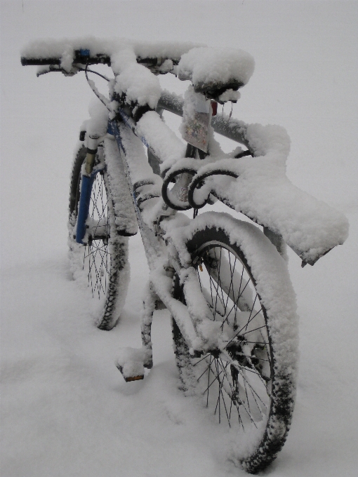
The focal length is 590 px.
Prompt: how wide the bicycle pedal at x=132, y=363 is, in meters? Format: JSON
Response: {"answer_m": 0.09}

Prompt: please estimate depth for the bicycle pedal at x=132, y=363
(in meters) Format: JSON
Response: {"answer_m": 1.64}

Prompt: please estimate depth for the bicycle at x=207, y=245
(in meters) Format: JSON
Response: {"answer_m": 1.44}

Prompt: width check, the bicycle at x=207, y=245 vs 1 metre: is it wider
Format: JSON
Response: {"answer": false}

